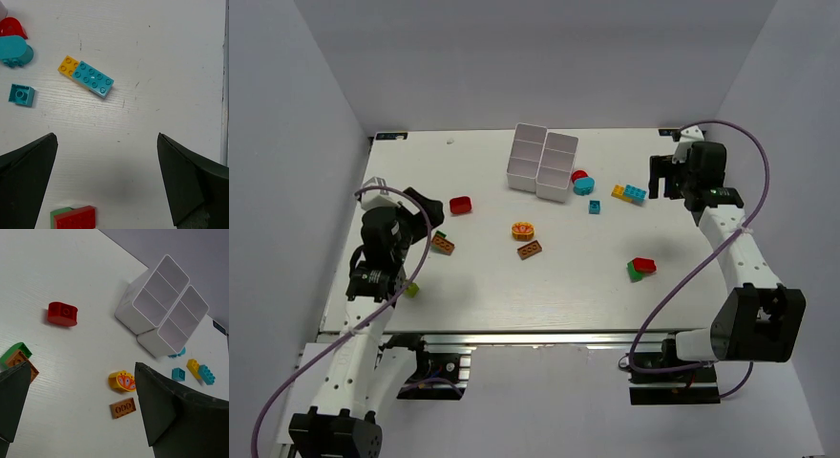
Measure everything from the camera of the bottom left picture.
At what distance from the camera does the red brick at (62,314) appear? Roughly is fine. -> 15 inches.
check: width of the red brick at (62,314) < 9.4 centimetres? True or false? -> True.
